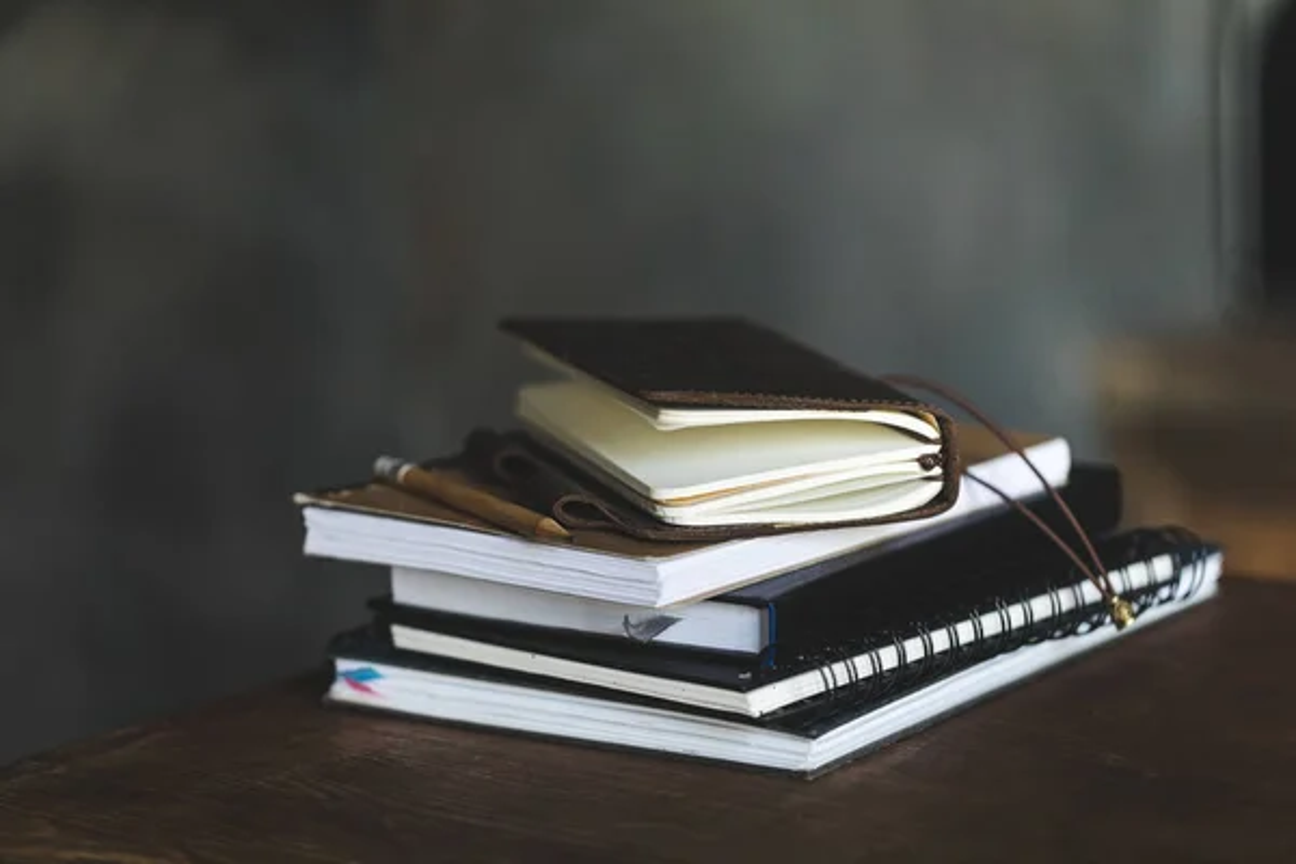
How wide should I open the fingers to get around the notebook spine located at (1007, 623)? No need to be exact. Tell me briefly.
About 13 mm, judging by the image.
How wide should I open the fingers to get around the wooden pencil? No need to be exact. Tell me briefly.
About 7 mm, judging by the image.
Longest side of the spiral notebook located at (852, 685) — how long? No need to be exact. Tell me briefly.
I'd guess 225 mm.
What's the distance to the wooden pencil from the camera position? No need to be exact. Tell me briefly.
Maybe 689 mm.
Looking at this picture, how long is the stack of notebook located at (726, 554)? No need to be exact. Tell me briefly.
Around 228 mm long.
